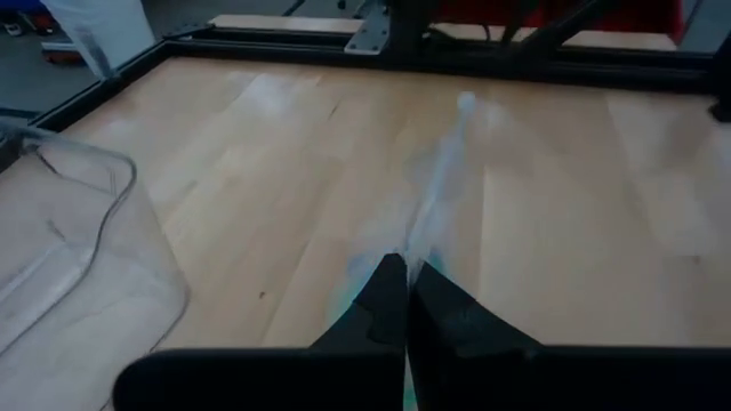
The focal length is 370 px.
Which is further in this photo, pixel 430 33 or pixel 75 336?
pixel 430 33

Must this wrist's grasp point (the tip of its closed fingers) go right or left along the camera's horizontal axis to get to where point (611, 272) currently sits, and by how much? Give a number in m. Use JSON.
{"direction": "right", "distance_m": 0.162}

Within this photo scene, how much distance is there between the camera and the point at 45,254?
293mm

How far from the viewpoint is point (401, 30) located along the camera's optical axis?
0.462 m

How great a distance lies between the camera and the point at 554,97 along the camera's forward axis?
433 mm

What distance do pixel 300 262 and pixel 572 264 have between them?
199 millimetres

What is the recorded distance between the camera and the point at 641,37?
21.19 inches

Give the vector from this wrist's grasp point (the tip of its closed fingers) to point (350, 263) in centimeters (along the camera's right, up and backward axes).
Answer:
(-2.3, -2.1, -16.5)

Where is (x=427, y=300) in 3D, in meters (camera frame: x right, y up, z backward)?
(0.012, -0.019, -0.076)

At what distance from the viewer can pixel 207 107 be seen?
1.475ft

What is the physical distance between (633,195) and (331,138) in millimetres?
283

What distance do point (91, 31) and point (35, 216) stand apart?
6.907 ft

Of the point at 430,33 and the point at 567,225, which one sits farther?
the point at 430,33

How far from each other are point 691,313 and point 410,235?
0.189 meters

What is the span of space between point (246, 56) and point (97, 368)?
0.449 meters

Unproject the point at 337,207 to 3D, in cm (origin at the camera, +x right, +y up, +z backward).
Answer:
(-2.6, 0.1, -31.8)

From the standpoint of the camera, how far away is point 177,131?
16.32 inches

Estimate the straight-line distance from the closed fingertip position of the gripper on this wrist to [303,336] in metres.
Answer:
0.150

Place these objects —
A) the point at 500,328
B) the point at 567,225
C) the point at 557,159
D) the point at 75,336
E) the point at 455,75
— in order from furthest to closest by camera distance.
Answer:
the point at 455,75 → the point at 557,159 → the point at 567,225 → the point at 75,336 → the point at 500,328

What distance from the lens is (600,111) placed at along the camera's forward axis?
0.409 meters

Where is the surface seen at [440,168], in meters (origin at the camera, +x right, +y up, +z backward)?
(0.068, 0.038, -0.349)

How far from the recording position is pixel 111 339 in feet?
0.783

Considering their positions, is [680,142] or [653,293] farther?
[680,142]

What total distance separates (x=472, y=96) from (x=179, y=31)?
46.9cm

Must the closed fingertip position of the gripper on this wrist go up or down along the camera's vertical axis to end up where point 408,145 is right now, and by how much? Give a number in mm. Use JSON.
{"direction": "up", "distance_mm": 83}

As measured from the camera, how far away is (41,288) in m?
0.270

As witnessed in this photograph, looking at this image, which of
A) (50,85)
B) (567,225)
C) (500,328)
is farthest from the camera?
(50,85)
